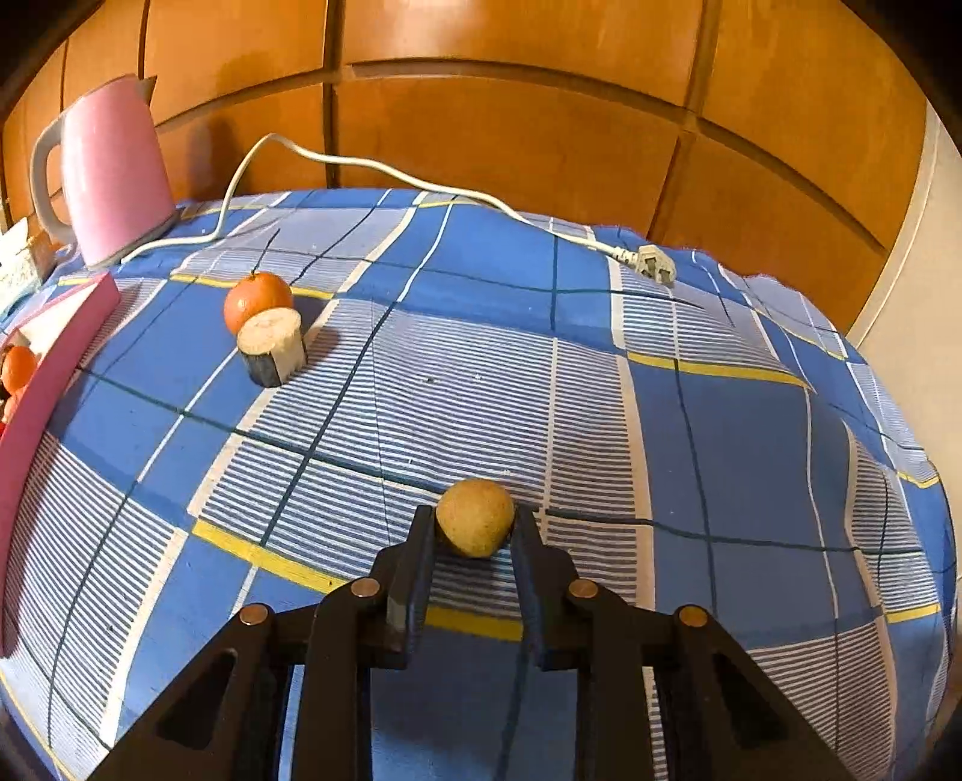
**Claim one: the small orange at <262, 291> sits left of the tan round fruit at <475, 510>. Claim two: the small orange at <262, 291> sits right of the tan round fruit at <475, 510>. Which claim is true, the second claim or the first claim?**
the first claim

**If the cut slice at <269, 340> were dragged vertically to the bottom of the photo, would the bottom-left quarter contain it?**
yes

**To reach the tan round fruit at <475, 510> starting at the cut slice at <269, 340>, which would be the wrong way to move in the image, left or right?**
left

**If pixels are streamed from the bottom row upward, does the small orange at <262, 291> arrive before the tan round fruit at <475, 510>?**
no

